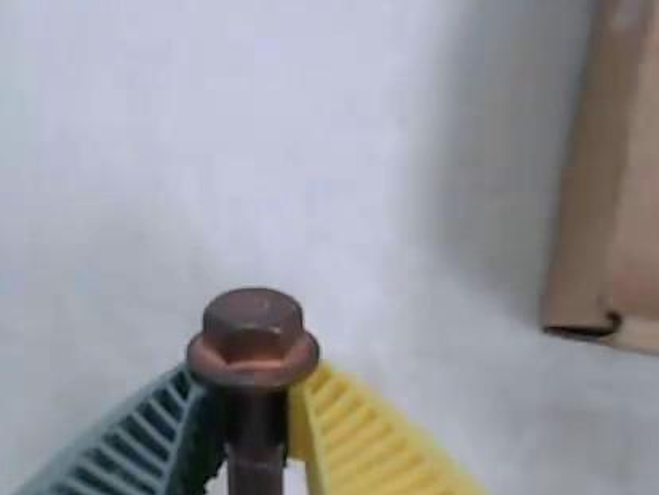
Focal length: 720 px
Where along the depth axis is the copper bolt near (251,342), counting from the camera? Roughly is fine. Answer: About 0.11m.
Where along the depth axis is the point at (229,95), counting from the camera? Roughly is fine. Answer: About 0.18m.
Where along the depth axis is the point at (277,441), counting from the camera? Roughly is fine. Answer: About 0.11m.
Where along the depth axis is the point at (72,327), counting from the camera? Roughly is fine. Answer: About 0.17m.
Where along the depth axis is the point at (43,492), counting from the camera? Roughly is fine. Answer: About 0.09m.
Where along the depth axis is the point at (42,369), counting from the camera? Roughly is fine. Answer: About 0.17m.
